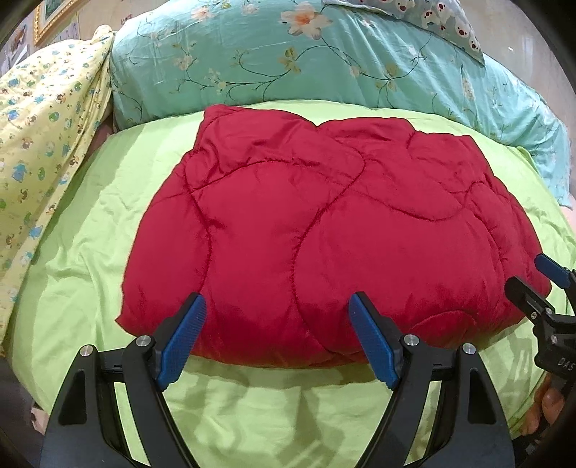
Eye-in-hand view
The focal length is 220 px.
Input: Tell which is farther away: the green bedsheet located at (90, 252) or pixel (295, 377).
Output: The green bedsheet located at (90, 252)
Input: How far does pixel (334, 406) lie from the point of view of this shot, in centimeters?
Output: 14.4 centimeters
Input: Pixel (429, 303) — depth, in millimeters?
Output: 115 millimeters
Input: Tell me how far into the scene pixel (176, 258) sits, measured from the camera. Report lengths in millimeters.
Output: 149 millimeters
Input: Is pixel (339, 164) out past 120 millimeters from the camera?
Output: Yes
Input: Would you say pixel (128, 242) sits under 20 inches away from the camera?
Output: Yes
